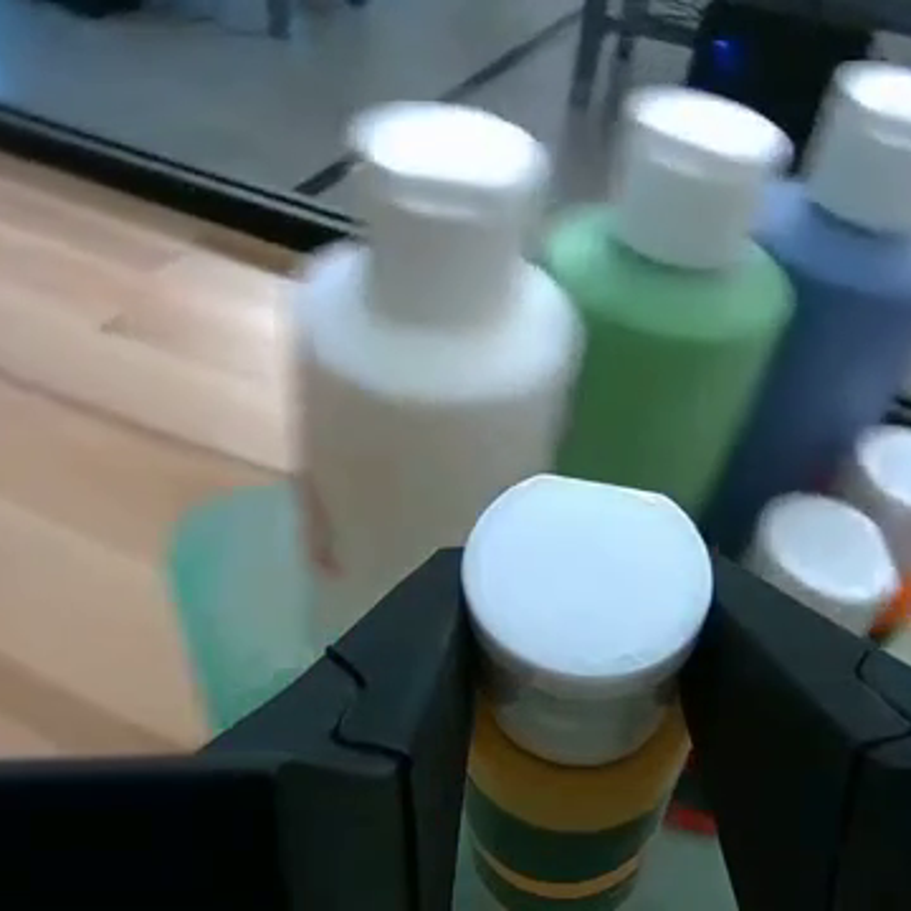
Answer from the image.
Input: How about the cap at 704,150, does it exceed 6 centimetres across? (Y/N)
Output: N
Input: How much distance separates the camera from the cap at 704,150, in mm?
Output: 135 millimetres
